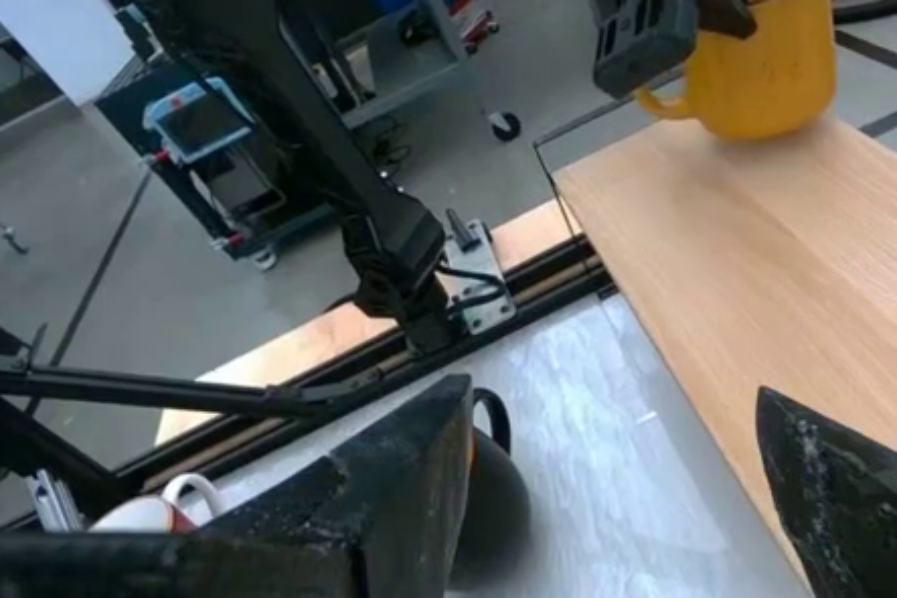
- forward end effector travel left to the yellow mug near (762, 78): 356 mm
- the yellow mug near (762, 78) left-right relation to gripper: right
